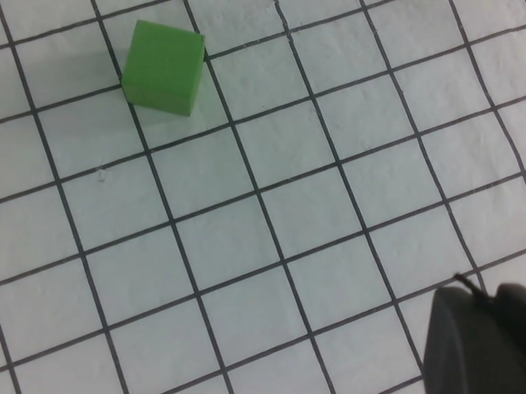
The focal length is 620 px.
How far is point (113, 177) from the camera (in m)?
0.331
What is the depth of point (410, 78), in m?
0.360
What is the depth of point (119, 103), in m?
0.340
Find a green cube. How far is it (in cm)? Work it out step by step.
Pixel: (164, 60)
Opposite edges: (154, 108), (172, 27)
Apparent size = sqrt((172 - 154)**2 + (108 - 27)**2) = 83 px
Actual size ~ 4.3 cm
Depth = focal length * actual size / apparent size = 620 * 4.3 / 83 = 32.1 cm
